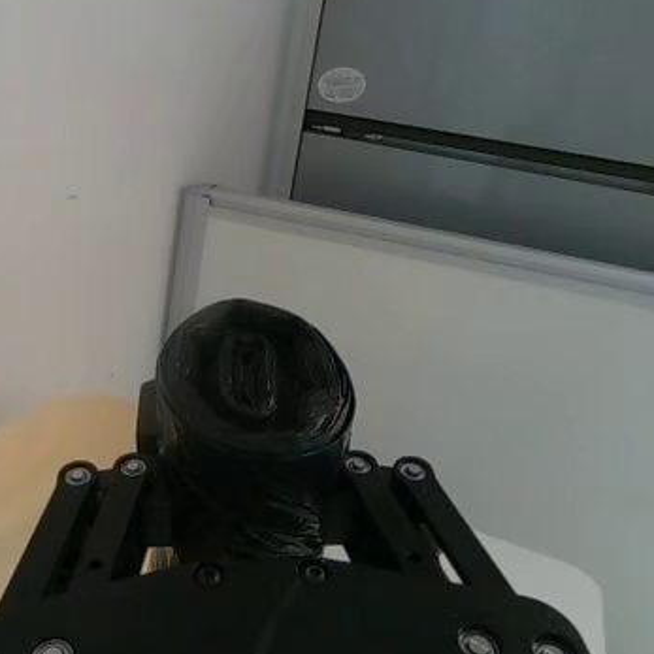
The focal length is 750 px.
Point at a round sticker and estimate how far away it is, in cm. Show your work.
Location: (343, 85)
Endpoints: (315, 84), (364, 84)
Size in the image = 364 - 315 = 49 px
Actual size: about 6.9 cm
Depth = focal length * actual size / size in the image = 750 * 6.9 / 49 = 105.6 cm
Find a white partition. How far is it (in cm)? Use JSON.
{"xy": [551, 385], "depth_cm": 76.6}
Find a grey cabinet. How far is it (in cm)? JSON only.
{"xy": [551, 17], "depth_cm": 96.2}
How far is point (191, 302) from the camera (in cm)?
84.8
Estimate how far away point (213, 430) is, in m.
0.153
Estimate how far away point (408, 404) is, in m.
0.807
